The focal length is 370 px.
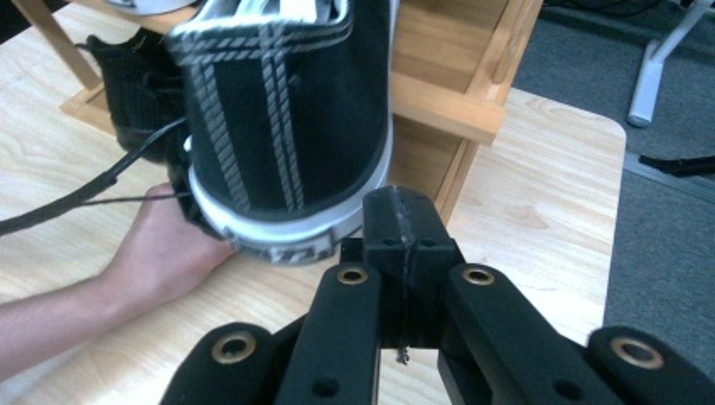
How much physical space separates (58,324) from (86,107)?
298 mm

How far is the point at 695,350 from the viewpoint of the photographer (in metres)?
0.869

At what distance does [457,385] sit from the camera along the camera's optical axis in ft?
0.230

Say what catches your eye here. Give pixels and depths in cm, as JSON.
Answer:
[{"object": "rack post", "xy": [481, 93], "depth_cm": 18.8}]

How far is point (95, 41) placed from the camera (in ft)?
1.006

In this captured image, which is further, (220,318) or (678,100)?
(678,100)

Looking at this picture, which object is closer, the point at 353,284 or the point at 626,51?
the point at 353,284

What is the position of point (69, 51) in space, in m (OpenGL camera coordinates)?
(-0.322, 0.169, -0.408)

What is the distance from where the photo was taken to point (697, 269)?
973 millimetres

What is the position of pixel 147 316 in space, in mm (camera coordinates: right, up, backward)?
(-180, -98, -314)

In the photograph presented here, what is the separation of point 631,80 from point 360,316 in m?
1.703

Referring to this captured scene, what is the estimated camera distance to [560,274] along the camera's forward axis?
1.108ft

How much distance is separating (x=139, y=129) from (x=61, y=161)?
0.126m

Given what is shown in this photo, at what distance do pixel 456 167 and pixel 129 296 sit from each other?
1.028ft

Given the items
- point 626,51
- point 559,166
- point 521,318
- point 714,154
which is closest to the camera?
point 521,318

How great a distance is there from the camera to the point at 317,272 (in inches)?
13.20

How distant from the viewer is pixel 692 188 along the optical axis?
110.6cm

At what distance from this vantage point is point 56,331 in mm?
240
